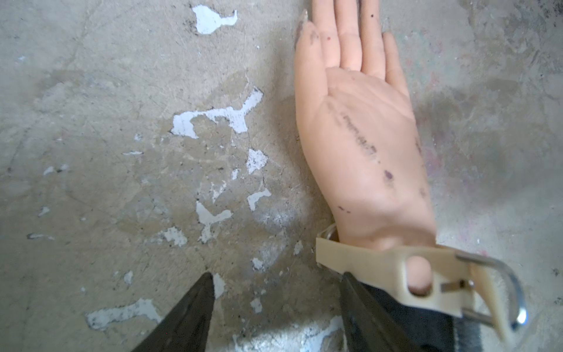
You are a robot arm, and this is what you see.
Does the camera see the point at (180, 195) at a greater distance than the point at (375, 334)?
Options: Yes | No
Yes
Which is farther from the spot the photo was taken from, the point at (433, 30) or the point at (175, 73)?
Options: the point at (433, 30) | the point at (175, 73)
the point at (433, 30)
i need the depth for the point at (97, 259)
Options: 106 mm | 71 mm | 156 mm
106 mm
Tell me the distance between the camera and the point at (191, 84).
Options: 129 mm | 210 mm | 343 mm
129 mm
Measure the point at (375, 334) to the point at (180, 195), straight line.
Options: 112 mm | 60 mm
112 mm
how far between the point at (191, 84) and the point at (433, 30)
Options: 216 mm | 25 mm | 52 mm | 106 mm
216 mm
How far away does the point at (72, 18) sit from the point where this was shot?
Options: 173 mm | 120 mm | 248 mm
120 mm
